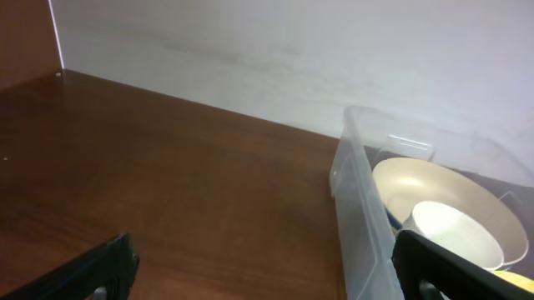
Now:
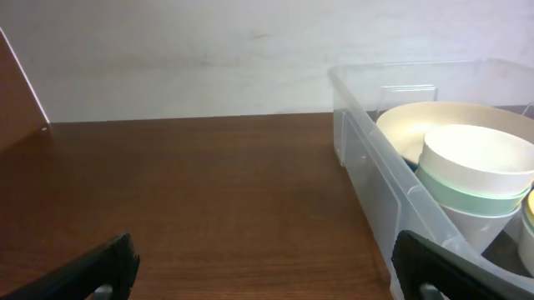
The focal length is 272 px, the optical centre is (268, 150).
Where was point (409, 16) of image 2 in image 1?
[431, 74]
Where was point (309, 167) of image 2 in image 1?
[302, 189]
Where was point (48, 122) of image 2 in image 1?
[63, 67]
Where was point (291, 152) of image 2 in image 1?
[290, 169]
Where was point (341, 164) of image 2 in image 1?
[332, 194]
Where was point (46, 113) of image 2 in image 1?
[63, 59]
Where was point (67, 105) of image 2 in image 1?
[86, 58]
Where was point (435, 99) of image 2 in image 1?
[430, 159]
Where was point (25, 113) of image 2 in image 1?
[43, 55]
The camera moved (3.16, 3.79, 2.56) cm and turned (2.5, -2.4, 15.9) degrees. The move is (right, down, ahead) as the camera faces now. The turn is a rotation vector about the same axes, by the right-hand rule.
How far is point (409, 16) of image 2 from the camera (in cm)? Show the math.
Match in image 1: (431, 74)
Lens distortion: small
Without the rotation = (431, 74) rotated by (-2.5, 2.4, -15.9) degrees = (418, 41)
Parallax in y = 41 - 16 = 25 px
Pixels from centre = 41 - 150 = -109 px
Depth = (focal length * move down - pixels from centre * move ahead) / parallax = (272 * 3.79 - (-109) * 2.56) / 25 = (1030.88 - (-279.04)) / 25 = 1309.92 / 25 = 52.4 cm
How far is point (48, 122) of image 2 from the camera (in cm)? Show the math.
Match in image 1: (63, 67)
Lens distortion: small
Without the rotation = (63, 67) rotated by (-2.5, 2.4, -15.9) degrees = (69, 137)
Parallax in x = 69 - 48 = 21 px
Pixels from centre = 69 - 268 = -199 px
Depth = (focal length * move right - pixels from centre * move ahead) / parallax = (272 * 3.16 - (-199) * 2.56) / 21 = (859.52 - (-509.44)) / 21 = 1368.96 / 21 = 65.2 cm
